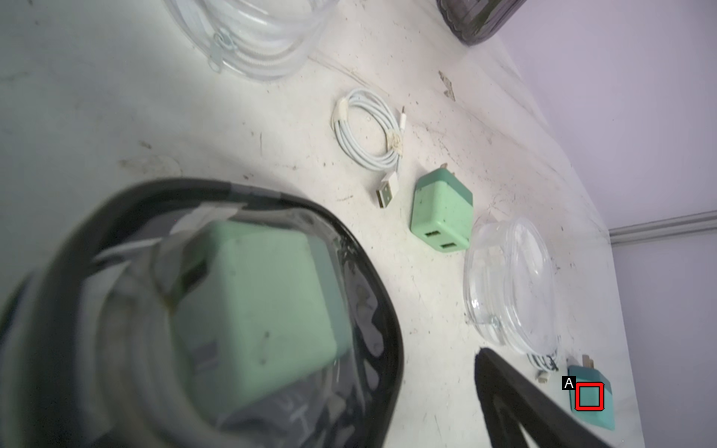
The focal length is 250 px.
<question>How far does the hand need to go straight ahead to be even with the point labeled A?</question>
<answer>Still 9.4 cm.</answer>
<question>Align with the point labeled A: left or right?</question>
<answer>Easy: right.</answer>
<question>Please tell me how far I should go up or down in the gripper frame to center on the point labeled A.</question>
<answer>Around 18.3 cm down, I think.</answer>
